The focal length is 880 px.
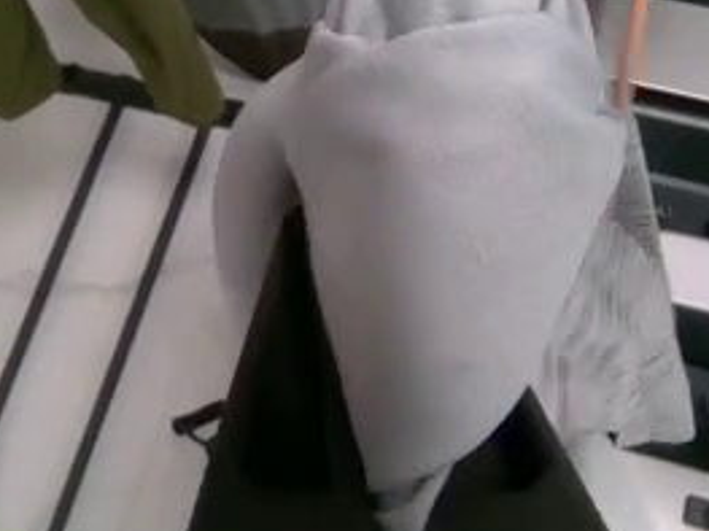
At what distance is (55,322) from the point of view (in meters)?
1.215

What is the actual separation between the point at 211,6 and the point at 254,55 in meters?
0.134

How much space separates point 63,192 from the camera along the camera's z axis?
126.8 centimetres

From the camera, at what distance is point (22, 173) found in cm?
128.3

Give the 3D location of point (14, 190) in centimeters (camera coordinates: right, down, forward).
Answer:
(-51.2, -11.3, 127.7)

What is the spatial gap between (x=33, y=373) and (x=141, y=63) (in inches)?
21.46

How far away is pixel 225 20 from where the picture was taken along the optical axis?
1.109 meters

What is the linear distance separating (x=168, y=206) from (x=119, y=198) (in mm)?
76

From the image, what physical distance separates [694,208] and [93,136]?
1038mm

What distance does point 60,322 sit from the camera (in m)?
1.214

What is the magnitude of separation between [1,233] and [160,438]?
39.7 cm

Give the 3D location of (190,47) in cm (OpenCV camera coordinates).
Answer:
(-16.2, -21.4, 84.6)

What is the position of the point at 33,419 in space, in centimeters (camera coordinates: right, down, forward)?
(-44.3, 21.3, 117.8)

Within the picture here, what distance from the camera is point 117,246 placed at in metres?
1.240

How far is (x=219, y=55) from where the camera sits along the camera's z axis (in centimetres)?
127.1

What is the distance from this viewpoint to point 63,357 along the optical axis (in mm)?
1200

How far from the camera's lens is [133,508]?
3.730 feet
